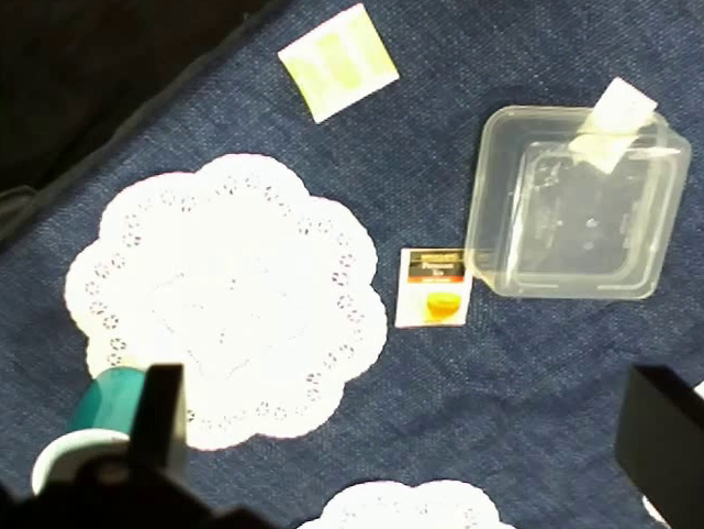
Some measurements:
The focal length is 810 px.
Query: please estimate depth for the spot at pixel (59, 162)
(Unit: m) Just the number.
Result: 1.350
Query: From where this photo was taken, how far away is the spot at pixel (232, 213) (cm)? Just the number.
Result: 60.8
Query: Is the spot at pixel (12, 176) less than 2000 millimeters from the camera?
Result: yes
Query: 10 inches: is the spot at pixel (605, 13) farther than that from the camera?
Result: yes
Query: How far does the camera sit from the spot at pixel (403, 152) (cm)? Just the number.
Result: 61.1
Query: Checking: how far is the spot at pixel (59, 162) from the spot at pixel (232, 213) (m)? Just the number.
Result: 0.861
